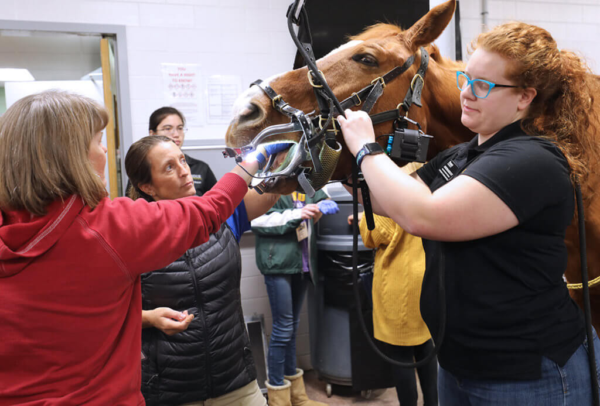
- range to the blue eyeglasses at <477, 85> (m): 1.48
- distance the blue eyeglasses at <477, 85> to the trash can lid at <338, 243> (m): 2.01
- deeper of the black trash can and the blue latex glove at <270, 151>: black trash can
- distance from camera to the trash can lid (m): 3.42
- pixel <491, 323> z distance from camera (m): 1.44
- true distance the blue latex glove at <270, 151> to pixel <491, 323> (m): 0.67
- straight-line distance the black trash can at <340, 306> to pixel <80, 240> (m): 2.24
